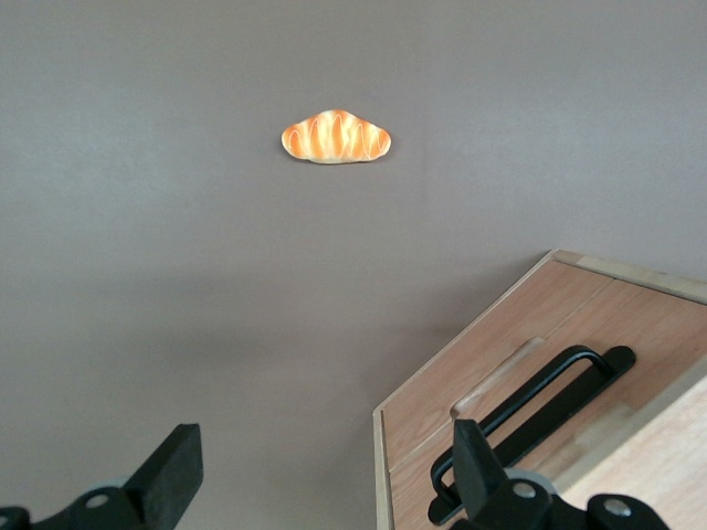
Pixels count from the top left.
How far is the point at x=315, y=392 beyond the point at x=387, y=430 as seen from the camera? Answer: 8.0 centimetres
Measure the straight-line distance from the point at x=208, y=338 to the point at x=468, y=434. Answer: 50.4 centimetres
Depth of the point at x=208, y=338 from the viewer? Answer: 57.7 centimetres
Where along the depth axis is the point at x=604, y=468, counting from the camera? Answer: 26.8 centimetres
distance the point at x=240, y=33 and the point at x=315, y=392 Answer: 46.6 centimetres
